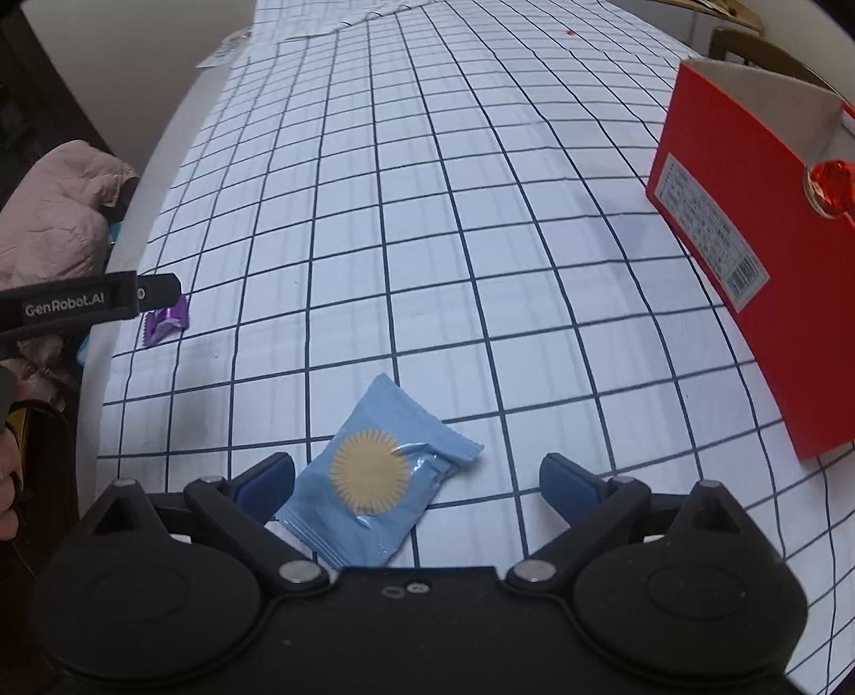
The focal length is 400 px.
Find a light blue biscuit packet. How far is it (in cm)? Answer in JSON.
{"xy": [377, 476], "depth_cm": 16.1}
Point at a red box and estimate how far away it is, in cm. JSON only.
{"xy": [748, 225], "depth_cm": 14.5}
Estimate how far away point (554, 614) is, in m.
0.047
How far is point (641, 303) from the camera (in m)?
0.196
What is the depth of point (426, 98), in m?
0.310
